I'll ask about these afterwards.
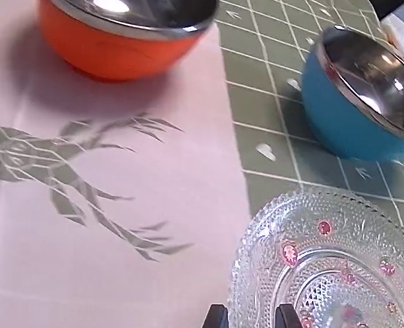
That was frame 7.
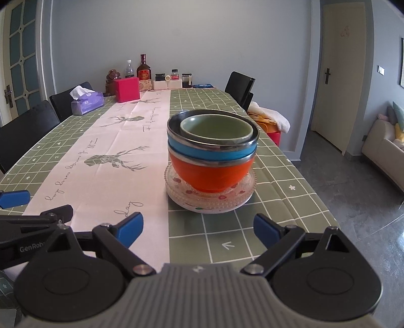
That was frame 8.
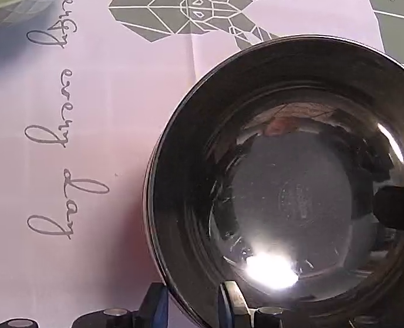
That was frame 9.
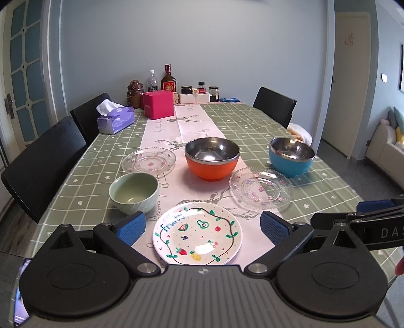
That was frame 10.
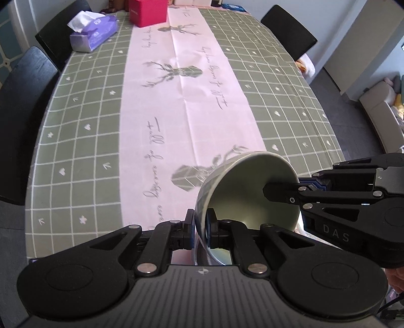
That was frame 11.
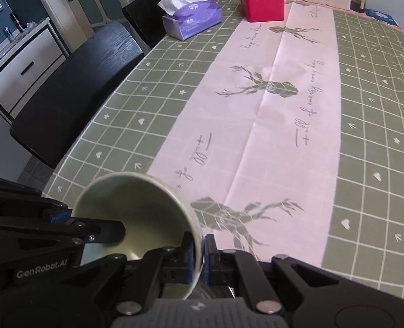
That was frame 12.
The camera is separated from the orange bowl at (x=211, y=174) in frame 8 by 238 millimetres.
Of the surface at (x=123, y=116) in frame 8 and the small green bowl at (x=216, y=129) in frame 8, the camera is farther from the surface at (x=123, y=116) in frame 8.
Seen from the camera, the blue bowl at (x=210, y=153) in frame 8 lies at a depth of 220 millimetres.
